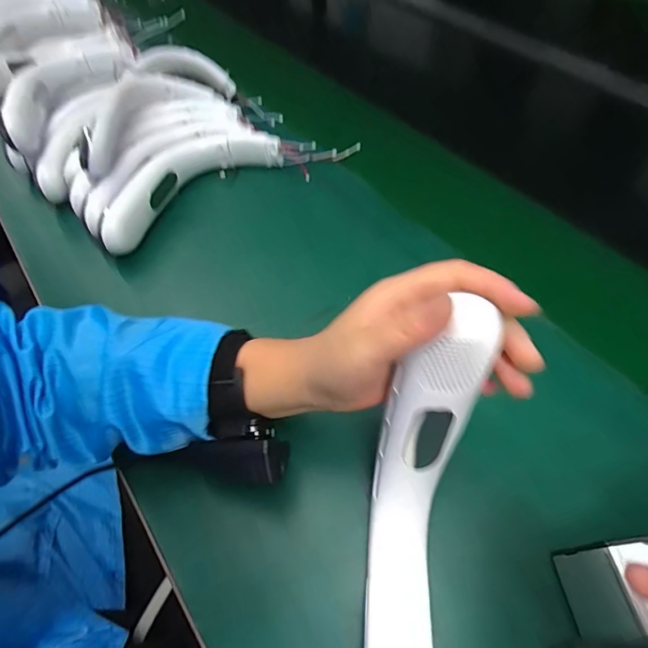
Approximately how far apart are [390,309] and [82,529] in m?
0.455

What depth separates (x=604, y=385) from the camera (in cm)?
35.4

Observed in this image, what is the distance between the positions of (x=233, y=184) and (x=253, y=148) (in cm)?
5.2

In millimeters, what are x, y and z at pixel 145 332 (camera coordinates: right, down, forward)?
(-128, 6, 297)

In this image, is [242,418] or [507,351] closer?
[507,351]

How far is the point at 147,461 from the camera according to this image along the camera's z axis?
0.346 meters

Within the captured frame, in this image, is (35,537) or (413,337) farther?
(35,537)

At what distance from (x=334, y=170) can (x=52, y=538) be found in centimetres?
52.9

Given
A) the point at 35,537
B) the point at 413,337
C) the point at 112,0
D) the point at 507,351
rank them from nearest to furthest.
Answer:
the point at 413,337
the point at 507,351
the point at 35,537
the point at 112,0

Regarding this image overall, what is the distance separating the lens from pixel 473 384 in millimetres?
236

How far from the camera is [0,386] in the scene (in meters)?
0.266

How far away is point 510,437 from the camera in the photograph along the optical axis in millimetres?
353

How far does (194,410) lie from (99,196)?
0.320m

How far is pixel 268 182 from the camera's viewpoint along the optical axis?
0.547 metres

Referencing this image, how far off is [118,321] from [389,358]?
0.668ft

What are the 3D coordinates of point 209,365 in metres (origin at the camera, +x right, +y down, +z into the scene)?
(-0.076, 0.028, 0.277)

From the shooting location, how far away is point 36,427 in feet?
0.916

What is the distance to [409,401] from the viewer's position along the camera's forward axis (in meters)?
0.248

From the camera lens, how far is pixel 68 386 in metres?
0.290

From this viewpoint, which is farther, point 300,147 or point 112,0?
point 112,0

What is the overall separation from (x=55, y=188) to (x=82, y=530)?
40.5 cm

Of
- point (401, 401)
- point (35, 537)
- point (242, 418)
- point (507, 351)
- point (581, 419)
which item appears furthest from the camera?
point (35, 537)

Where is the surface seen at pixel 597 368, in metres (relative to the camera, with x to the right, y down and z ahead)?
(0.239, 0.039, 0.363)
